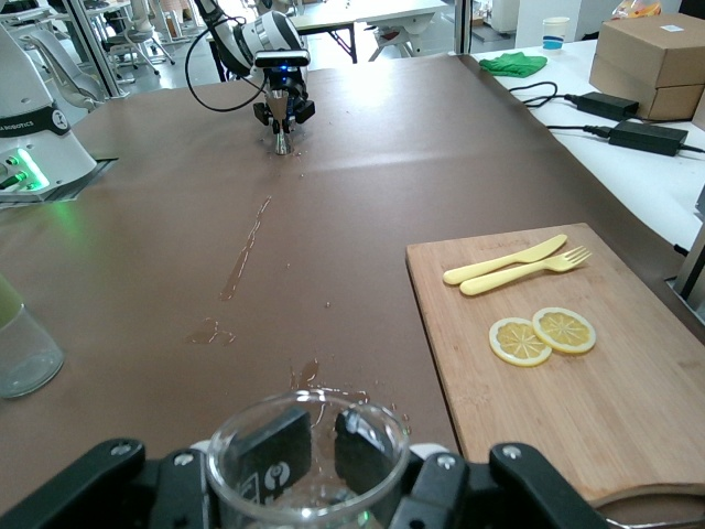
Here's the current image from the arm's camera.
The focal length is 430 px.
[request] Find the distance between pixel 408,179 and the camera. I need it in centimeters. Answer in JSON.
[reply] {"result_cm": 73.5}
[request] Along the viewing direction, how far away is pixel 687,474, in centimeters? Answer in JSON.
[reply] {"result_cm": 30.1}
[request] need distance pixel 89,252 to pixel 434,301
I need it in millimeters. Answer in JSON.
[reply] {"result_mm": 538}
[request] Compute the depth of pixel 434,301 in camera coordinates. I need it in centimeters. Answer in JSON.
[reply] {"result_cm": 46.6}
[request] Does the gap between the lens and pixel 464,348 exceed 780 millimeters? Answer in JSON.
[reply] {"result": false}
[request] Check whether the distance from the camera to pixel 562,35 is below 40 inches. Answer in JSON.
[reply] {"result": false}
